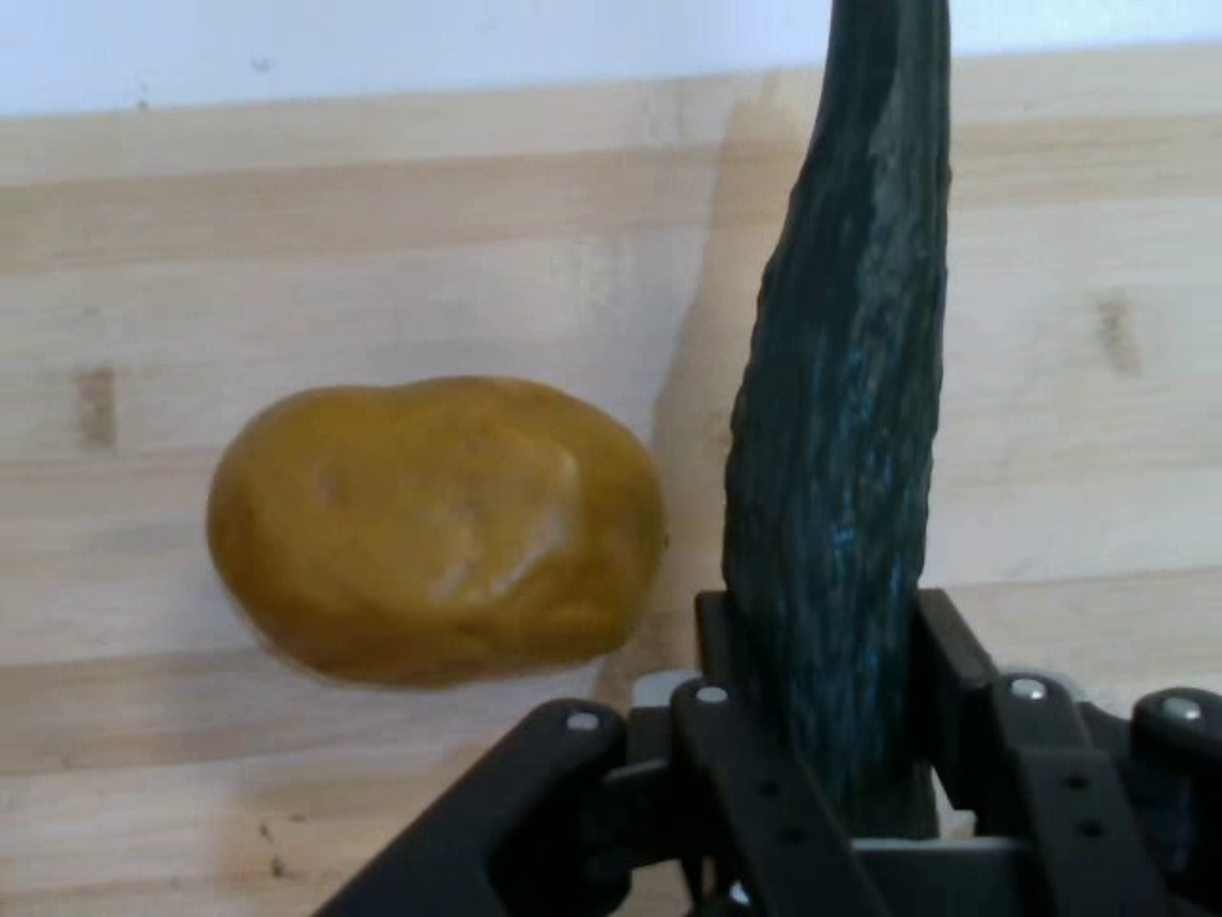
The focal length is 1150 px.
- How long do you think the brownish-yellow potato is (inches)? Reply in plain English.
- I'd say 3.6 inches.
- Looking at the brownish-yellow potato, how wide is it (inches)? Reply in plain English.
- Around 2.3 inches across.
- Find the distance between the brownish-yellow potato and the camera. Measure in inches. Reply in plain English.
- Somewhere near 8.4 inches.
